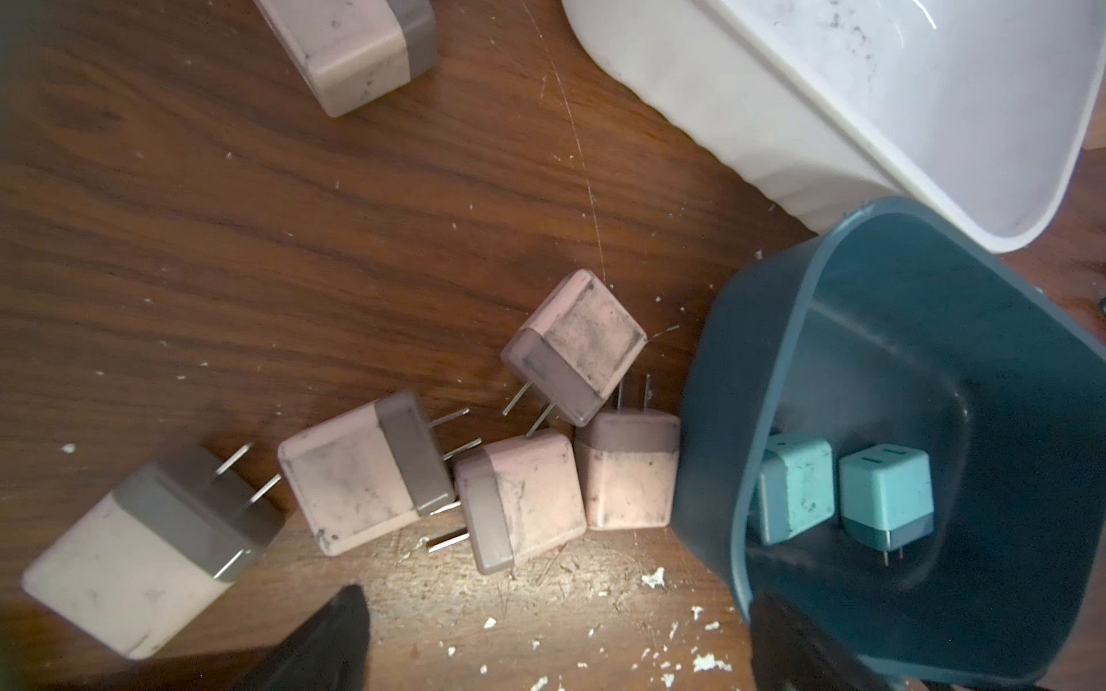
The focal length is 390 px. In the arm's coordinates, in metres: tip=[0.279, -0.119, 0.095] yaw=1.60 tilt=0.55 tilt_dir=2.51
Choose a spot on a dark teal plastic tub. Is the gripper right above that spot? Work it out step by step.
Dark teal plastic tub: at (881, 334)
Going straight down, the gripper lands at: (505, 507)
Gap right in the image ≈ 0.224 m
Gap up in the image ≈ 0.060 m
Image right, in the arm's axes = (cos(yaw), sin(yaw)) = (cos(1.60), sin(1.60)) = (-0.029, 1.000)
Image up, in the arm's axes = (-sin(yaw), cos(yaw)) = (-1.000, -0.029)
Move = gap right * image right + gap up * image up = 0.224 * (-0.029, 1.000) + 0.060 * (-1.000, -0.029) = (-0.066, 0.222) m
New position = tip + move = (0.279, -0.119) + (-0.066, 0.222) = (0.213, 0.103) m
Length of the move = sqrt((-0.066)^2 + 0.222^2) = 0.232 m
Lined up (within 0.02 m)? 0.232 >= 0.02, so no
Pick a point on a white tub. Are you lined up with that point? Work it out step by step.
White tub: at (904, 113)
Going straight down, the gripper lands at: (505, 507)
Gap right in the image ≈ 0.233 m
Gap up in the image ≈ 0.177 m
Image right, in the arm's axes = (cos(yaw), sin(yaw)) = (cos(1.60), sin(1.60)) = (-0.029, 1.000)
Image up, in the arm's axes = (-sin(yaw), cos(yaw)) = (-1.000, -0.029)
Move = gap right * image right + gap up * image up = 0.233 * (-0.029, 1.000) + 0.177 * (-1.000, -0.029) = (-0.184, 0.228) m
New position = tip + move = (0.279, -0.119) + (-0.184, 0.228) = (0.095, 0.109) m
Length of the move = sqrt((-0.184)^2 + 0.228^2) = 0.293 m
Lined up (within 0.02 m)? 0.293 >= 0.02, so no
